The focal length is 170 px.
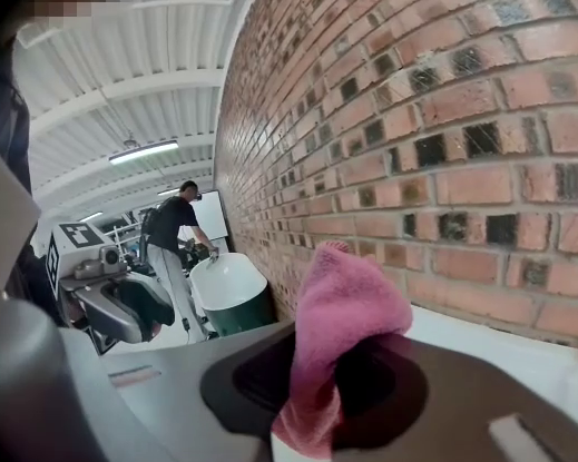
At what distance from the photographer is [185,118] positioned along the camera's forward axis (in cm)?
249.1

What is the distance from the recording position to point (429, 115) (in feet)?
0.58

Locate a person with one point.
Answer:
[175,232]

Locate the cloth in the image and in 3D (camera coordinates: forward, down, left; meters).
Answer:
(341,337), at (0.068, 0.051, -0.024)

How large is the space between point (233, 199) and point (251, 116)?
49.34 inches

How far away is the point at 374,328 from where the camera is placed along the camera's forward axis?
0.07 metres

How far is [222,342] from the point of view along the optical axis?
0.236 feet

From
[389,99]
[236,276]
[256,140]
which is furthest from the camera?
[236,276]

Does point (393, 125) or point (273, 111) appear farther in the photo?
point (273, 111)

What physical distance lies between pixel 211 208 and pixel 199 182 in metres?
1.99

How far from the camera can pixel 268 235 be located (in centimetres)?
103.4

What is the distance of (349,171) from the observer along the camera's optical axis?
357 mm

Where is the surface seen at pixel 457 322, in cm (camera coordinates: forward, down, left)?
(18.2, 15.9, -28.8)

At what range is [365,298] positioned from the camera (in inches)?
2.97

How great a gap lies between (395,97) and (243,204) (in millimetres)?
1419

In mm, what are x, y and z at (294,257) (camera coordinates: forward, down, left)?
(765, 122, -24)

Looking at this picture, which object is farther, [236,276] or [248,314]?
[236,276]

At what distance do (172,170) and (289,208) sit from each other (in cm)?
461.4

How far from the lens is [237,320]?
3.914 feet
